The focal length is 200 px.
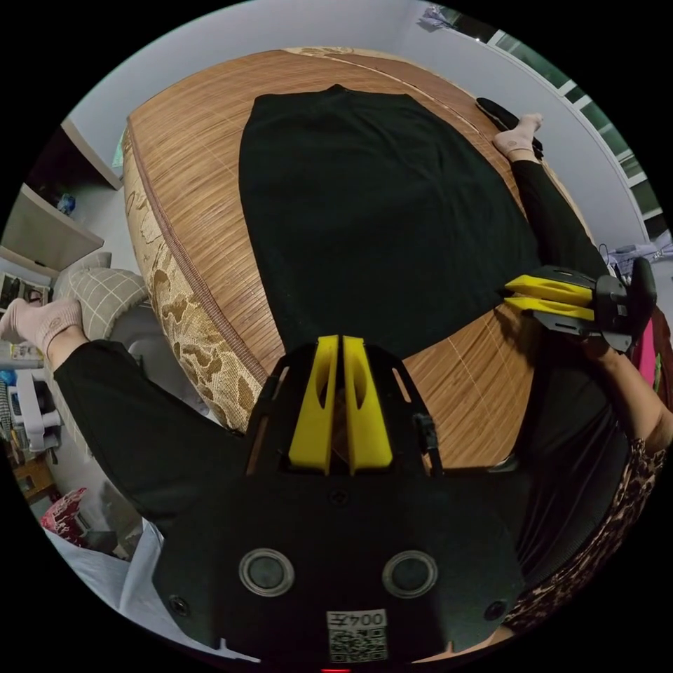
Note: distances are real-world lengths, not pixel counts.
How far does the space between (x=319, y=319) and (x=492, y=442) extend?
18.56 inches

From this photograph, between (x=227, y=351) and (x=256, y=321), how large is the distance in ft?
0.213

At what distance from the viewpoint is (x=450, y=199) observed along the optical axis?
0.343 metres

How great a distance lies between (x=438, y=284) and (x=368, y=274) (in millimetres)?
135

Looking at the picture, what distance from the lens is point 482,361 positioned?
34.0 cm

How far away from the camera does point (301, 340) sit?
28.3 cm

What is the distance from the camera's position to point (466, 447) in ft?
1.077

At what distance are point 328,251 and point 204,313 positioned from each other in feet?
0.727

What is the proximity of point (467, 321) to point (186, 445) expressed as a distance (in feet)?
1.776

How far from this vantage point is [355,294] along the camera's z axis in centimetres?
30.2

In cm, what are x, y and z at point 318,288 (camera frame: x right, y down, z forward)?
(-3.2, -8.3, 29.3)

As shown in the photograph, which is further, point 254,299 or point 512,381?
point 512,381

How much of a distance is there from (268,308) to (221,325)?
0.079 metres

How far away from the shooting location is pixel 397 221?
12.54 inches

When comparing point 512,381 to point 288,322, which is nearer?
point 288,322

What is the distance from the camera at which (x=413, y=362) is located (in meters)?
0.315

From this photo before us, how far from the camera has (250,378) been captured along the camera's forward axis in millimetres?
274

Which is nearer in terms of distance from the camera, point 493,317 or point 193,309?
point 193,309

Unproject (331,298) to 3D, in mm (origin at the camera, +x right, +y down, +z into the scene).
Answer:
(-13, -68, 296)

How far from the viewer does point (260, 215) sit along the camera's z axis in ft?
0.927

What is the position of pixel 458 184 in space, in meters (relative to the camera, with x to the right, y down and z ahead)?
(0.302, -0.401, 0.350)
